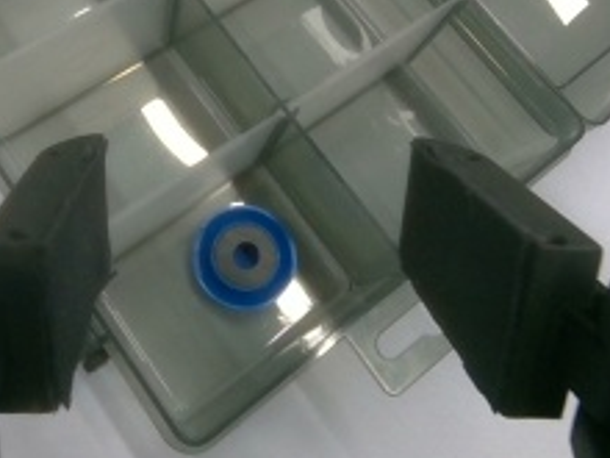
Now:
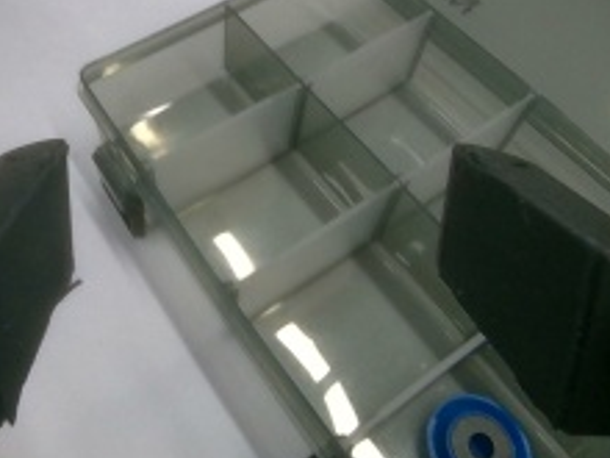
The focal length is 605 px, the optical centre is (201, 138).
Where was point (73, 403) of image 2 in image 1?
out of view
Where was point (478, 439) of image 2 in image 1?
[244, 248]
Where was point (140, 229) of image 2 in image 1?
out of view
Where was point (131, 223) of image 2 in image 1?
out of view
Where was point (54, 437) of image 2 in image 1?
out of view
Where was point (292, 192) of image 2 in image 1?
out of view
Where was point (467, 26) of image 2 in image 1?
out of view
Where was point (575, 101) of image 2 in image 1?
out of view
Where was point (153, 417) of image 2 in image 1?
out of view
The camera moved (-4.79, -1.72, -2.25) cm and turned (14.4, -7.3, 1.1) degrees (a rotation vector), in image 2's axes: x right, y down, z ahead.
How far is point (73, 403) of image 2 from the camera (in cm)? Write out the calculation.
Same point in image 1: out of view, so can't triangulate
Estimated depth ≈ 19.1 cm
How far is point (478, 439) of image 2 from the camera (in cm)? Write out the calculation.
Same point in image 1: (244, 248)
Lens distortion: small
Without the rotation = (244, 248) rotated by (-14.4, 7.3, -1.1) degrees = (334, 419)
Disparity in x = 334 − 478 = -144 px
Pixels from centre = 334 − 201 = 133 px
Depth = (focal length × move right − pixels from centre × move ahead) / disparity = (605 × (-4.79) − 133 × (-2.25)) / (-144) = (-2897.95 − (-299.25)) / (-144) = -2598.7 / (-144) = 18.0 cm
